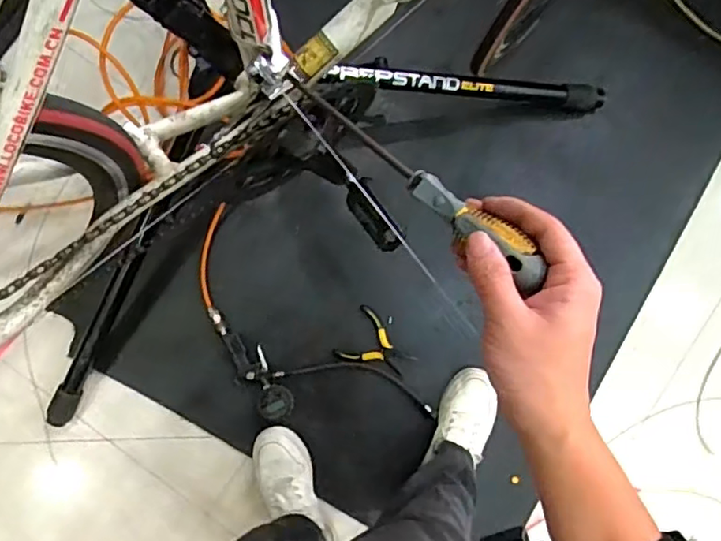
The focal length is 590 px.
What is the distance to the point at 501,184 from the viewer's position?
1212mm

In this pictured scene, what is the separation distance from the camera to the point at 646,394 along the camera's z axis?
1176 millimetres

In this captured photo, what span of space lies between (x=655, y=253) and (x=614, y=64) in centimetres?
39.5

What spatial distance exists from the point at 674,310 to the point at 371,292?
616 millimetres

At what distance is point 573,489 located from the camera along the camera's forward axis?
12.63 inches

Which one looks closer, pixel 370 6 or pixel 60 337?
pixel 370 6

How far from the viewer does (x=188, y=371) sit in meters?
1.214

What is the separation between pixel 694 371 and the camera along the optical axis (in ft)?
3.872

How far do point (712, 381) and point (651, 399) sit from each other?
12.8 cm

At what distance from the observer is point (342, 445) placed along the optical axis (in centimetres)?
120.5

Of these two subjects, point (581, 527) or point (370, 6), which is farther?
point (370, 6)

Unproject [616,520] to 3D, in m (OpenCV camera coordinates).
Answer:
(0.135, 0.131, 0.313)

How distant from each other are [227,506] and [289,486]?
18.5cm

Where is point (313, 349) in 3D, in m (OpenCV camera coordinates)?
(-0.094, 0.159, 1.191)

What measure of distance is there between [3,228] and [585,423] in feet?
4.213

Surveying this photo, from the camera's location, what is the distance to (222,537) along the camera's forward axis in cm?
117.7

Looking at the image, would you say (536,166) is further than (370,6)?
Yes

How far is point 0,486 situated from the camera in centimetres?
119.6

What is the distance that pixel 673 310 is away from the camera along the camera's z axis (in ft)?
3.952

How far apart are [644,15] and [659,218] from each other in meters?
0.399

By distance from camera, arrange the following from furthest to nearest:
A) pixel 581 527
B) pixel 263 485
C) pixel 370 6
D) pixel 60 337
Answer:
1. pixel 60 337
2. pixel 263 485
3. pixel 370 6
4. pixel 581 527

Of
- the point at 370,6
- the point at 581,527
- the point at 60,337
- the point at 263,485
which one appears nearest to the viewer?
the point at 581,527

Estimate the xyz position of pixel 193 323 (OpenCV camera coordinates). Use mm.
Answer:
(-341, 109, 1217)
